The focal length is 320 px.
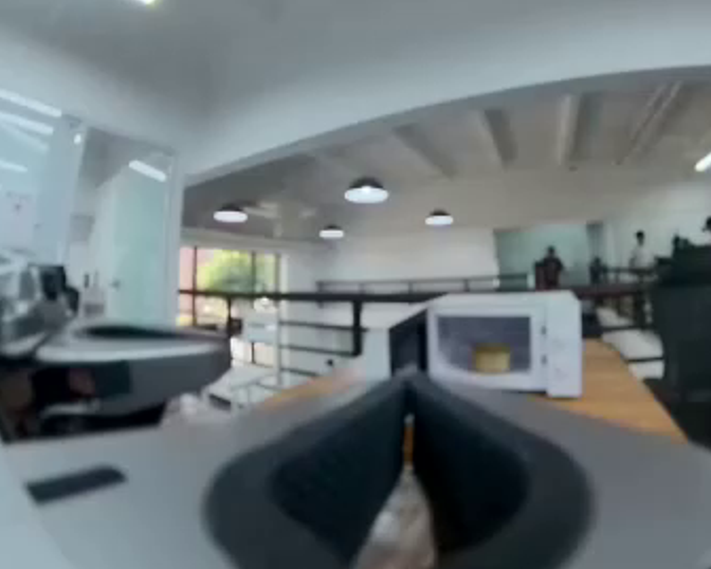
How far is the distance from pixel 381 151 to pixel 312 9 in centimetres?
327.1

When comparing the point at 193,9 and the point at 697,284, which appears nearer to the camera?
the point at 697,284

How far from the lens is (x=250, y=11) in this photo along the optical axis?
2.425 meters

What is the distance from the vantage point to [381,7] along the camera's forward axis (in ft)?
6.205

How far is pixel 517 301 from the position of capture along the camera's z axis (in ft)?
2.670

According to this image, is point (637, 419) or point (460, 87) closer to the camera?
point (637, 419)

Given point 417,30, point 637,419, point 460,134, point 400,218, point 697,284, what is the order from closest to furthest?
point 637,419 < point 697,284 < point 417,30 < point 460,134 < point 400,218

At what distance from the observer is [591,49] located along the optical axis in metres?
1.162

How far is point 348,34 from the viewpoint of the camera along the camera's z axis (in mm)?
2061

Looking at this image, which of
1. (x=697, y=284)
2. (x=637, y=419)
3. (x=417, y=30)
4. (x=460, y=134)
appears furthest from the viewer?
(x=460, y=134)

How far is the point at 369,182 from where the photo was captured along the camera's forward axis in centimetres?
383.8

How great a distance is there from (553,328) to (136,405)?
32.56 inches

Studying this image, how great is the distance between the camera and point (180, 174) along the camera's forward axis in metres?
3.030

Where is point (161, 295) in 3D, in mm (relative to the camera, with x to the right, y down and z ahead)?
(-1881, 156, 2979)

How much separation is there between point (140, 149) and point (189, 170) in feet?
1.787

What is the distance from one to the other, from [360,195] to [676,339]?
11.768 feet

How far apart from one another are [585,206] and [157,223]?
6786mm

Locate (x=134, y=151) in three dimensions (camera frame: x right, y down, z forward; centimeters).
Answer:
(-230.7, -123.7, 280.9)

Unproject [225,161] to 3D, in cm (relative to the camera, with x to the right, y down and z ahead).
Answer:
(-124.8, -109.7, 277.9)

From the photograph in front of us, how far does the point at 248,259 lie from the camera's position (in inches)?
283.63

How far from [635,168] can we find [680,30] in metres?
5.098

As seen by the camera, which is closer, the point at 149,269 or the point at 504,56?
the point at 504,56

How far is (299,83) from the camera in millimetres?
2320
